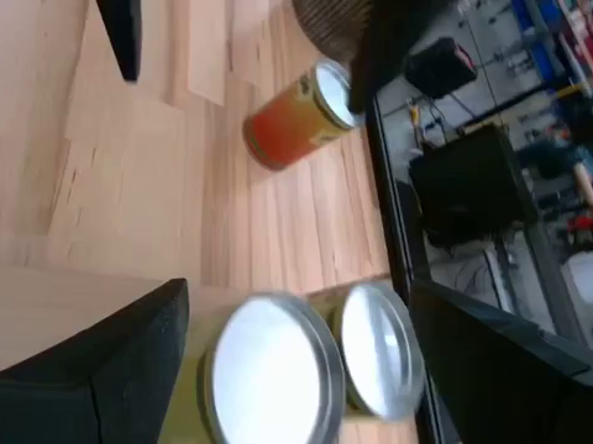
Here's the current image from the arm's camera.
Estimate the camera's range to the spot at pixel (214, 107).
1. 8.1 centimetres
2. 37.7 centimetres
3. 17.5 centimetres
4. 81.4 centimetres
2

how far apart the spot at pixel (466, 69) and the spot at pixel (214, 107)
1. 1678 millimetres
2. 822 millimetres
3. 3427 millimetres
3

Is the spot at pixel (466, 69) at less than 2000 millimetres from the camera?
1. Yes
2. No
2

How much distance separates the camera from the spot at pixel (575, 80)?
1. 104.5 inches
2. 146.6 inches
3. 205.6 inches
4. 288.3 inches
1

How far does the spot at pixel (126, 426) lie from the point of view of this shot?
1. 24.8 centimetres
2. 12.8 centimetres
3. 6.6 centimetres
3

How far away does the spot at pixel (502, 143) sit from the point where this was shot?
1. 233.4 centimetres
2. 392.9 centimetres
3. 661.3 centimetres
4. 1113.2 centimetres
1

